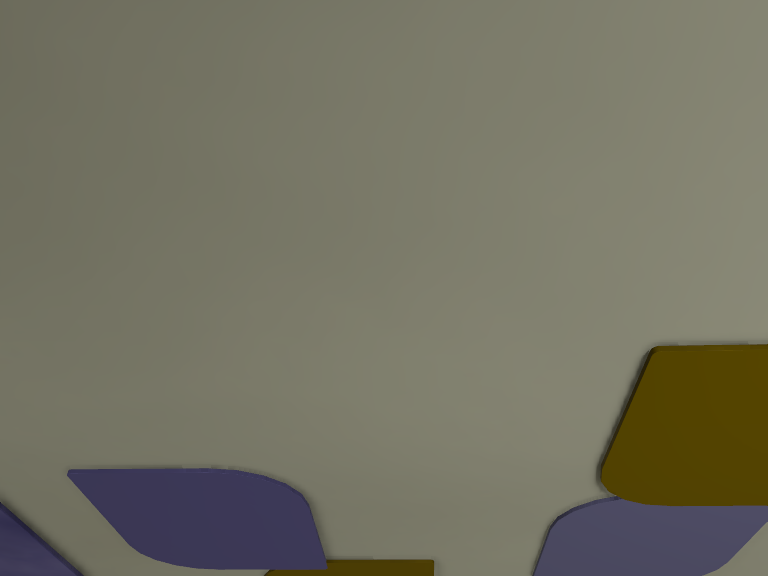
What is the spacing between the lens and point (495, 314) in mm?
339

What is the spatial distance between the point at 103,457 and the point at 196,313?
7.12 inches

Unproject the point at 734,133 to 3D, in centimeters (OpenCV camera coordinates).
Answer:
(12.6, -5.6, 25.5)

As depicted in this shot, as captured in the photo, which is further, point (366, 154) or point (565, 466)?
point (565, 466)

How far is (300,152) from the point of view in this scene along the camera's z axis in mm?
265

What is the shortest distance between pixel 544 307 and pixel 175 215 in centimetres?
17.1

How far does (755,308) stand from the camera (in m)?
0.333

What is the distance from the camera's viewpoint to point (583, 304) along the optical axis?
1.091ft

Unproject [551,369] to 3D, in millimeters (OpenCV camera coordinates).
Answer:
(89, 43, 376)

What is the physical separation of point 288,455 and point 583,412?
0.611 ft

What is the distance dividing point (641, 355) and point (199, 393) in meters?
0.240

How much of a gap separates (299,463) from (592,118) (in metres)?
0.305

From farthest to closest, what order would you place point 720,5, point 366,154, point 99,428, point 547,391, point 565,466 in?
point 565,466, point 99,428, point 547,391, point 366,154, point 720,5

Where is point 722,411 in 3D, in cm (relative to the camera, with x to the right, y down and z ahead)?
(19.0, 6.9, 39.9)

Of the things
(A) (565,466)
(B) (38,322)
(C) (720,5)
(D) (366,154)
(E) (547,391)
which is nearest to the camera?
(C) (720,5)

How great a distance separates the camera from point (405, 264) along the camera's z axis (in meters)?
0.312

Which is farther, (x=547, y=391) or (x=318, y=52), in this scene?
(x=547, y=391)

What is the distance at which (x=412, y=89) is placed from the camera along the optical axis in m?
0.243

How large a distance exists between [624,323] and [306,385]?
0.557 feet

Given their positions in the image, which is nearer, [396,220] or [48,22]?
[48,22]

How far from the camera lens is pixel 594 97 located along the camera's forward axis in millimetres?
244

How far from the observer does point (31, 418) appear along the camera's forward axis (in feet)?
1.390

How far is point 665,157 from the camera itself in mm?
264
